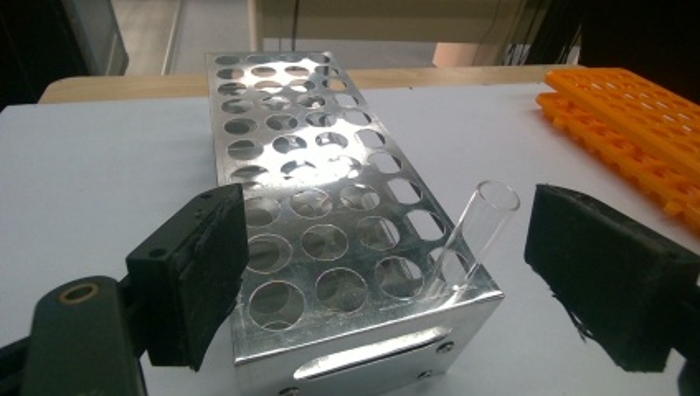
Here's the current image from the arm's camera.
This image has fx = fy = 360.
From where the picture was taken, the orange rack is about 324 mm away.
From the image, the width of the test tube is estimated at 13 mm.
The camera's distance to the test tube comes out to 115 mm.
